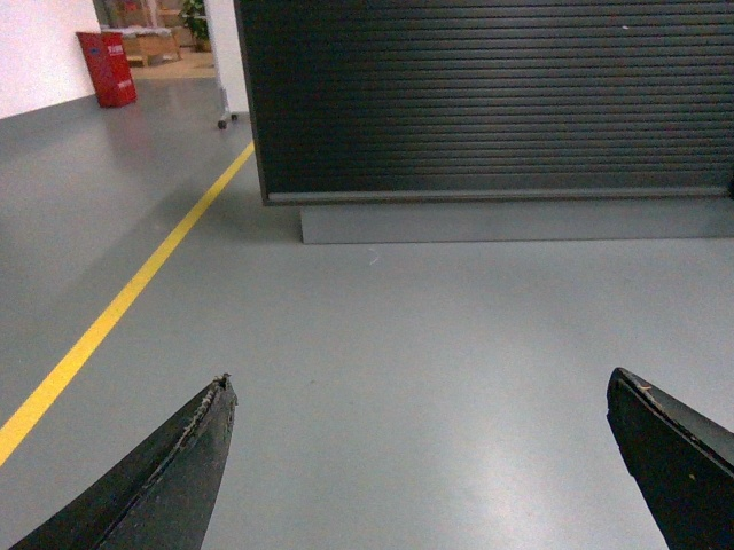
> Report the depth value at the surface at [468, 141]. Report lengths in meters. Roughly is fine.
1.26 m
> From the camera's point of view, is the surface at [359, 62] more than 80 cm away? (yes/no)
Yes
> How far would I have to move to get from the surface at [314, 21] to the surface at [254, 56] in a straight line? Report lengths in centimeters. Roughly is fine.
18 cm
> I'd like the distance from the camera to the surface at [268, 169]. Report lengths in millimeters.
1295 mm
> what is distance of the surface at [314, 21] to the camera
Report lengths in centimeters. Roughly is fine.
110 cm
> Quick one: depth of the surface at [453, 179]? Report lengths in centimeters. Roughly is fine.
131 cm
